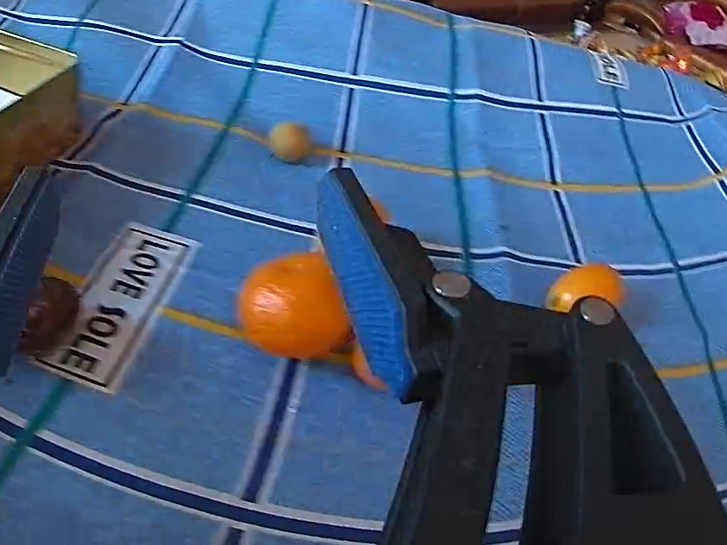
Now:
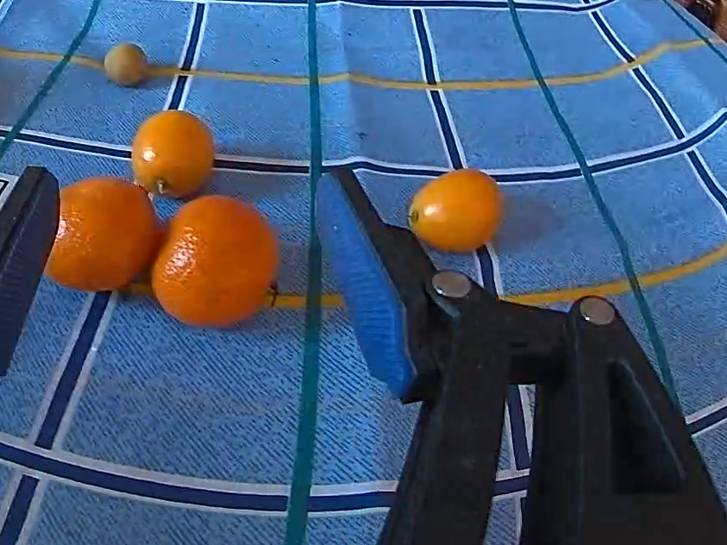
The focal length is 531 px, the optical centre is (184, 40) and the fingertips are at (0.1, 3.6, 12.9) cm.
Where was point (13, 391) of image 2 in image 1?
[215, 448]
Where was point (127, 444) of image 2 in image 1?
[328, 495]
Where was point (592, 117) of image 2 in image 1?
[683, 222]
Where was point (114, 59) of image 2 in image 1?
[280, 136]
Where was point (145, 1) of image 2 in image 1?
[299, 79]
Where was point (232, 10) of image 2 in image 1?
[380, 98]
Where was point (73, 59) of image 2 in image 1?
[234, 128]
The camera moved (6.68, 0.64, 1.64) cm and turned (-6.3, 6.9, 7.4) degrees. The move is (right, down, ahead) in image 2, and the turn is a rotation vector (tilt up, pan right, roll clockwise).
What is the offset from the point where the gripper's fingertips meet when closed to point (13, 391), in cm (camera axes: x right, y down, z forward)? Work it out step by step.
Same point in image 1: (215, 448)
Lens distortion: too large to triangulate
Estimated depth ≈ 14.1 cm
Right of the camera ≈ -5.7 cm
Down from the camera ≈ 11.6 cm
From the fingertips = (right, down, depth) − fingertips = (-5.7, 11.6, 14.1) − (0.1, 3.6, 12.9) = (-5.8, 8.0, 1.2) cm
Between the fingers? no
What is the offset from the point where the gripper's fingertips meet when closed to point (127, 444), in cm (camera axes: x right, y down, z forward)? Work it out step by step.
Same point in image 1: (328, 495)
Lens distortion: too large to triangulate
Estimated depth ≈ 12.7 cm
Right of the camera ≈ -1.8 cm
Down from the camera ≈ 12.4 cm
From the fingertips = (right, down, depth) − fingertips = (-1.8, 12.4, 12.7) − (0.1, 3.6, 12.9) = (-1.9, 8.8, -0.2) cm
Between the fingers? no
